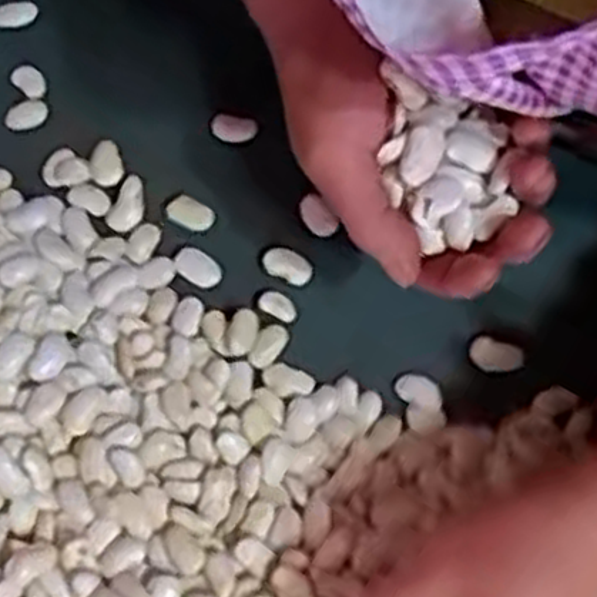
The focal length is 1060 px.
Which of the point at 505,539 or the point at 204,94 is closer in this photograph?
the point at 505,539

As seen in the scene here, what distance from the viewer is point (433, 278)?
385 mm

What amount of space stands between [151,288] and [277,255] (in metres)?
0.06

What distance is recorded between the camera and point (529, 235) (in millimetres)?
369

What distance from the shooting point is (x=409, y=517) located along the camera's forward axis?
16.53 inches

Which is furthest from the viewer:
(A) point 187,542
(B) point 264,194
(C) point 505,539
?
(B) point 264,194

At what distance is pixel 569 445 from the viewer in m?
0.45

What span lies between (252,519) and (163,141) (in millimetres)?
167

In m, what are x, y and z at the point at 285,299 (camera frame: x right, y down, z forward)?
(-0.006, 0.001, 0.451)

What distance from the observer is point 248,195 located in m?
0.46

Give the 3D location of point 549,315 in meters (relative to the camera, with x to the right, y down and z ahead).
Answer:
(0.107, 0.007, 0.459)

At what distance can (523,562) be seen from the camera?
1.175ft

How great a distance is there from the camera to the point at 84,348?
43.9cm

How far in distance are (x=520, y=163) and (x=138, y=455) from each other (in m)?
0.19

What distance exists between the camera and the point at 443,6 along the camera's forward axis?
31.5cm

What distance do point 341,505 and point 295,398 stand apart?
48mm

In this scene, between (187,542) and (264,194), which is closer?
(187,542)

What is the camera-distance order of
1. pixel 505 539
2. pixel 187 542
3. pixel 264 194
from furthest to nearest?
pixel 264 194
pixel 187 542
pixel 505 539

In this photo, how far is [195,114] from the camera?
0.47 m

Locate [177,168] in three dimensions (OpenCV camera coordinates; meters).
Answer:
(-0.053, -0.057, 0.460)

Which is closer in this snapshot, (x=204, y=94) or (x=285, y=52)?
(x=285, y=52)

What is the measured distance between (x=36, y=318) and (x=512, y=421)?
20.2cm
